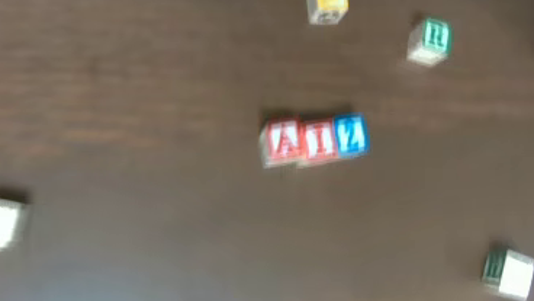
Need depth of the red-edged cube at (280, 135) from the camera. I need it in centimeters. 40.7
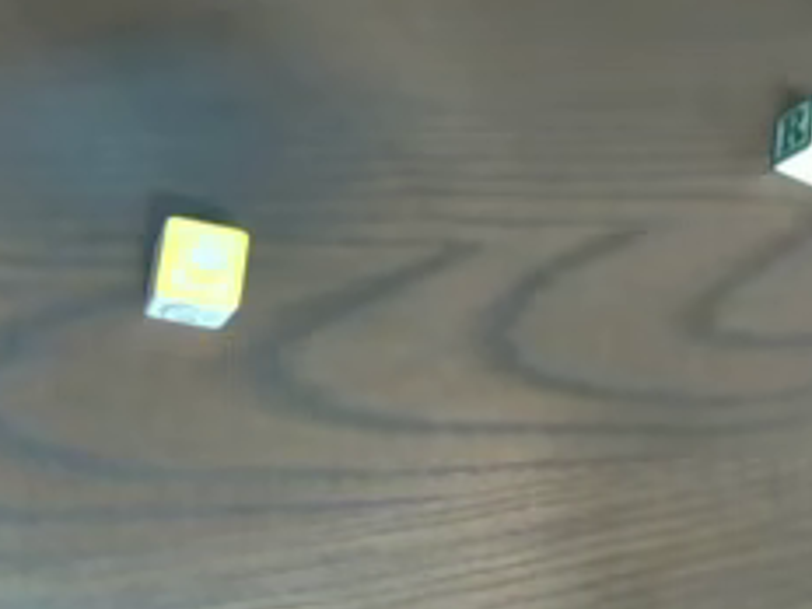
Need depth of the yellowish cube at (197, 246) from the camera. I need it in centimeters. 40.1
